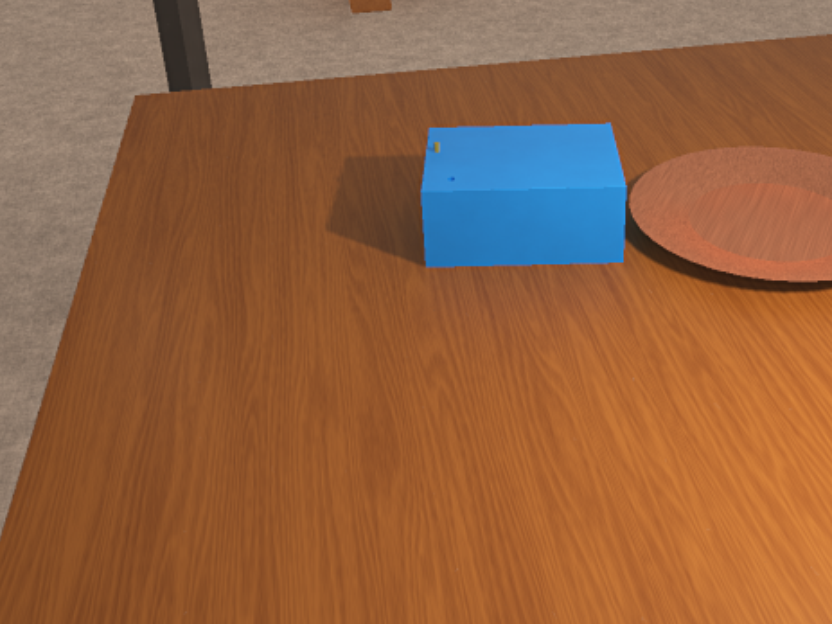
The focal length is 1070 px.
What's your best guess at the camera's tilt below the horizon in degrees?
33
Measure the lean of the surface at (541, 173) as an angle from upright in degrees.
90
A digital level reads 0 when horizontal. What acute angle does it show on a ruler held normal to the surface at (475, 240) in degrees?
0
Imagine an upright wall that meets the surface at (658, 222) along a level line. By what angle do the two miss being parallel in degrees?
76
